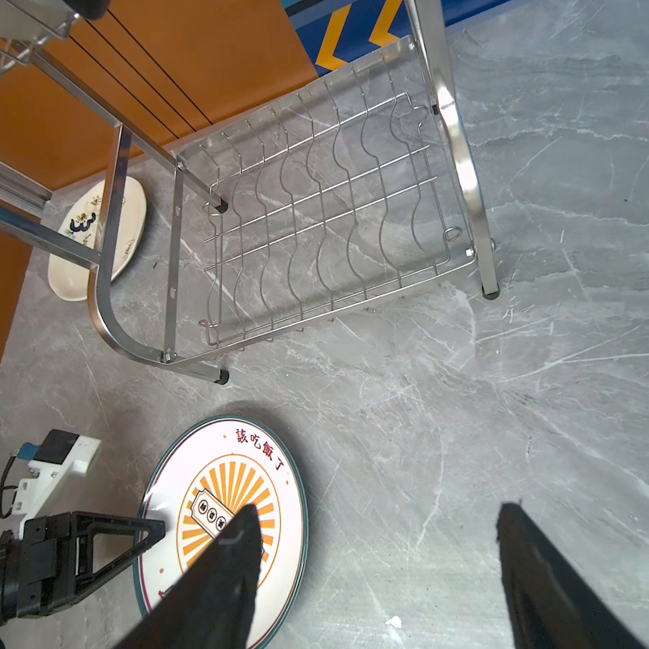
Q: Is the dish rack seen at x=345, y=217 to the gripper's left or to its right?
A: left
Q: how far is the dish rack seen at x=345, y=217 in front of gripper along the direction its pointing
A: roughly 37 centimetres
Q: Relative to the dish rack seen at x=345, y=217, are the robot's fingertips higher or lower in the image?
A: lower
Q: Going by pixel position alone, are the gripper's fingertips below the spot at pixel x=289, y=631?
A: no
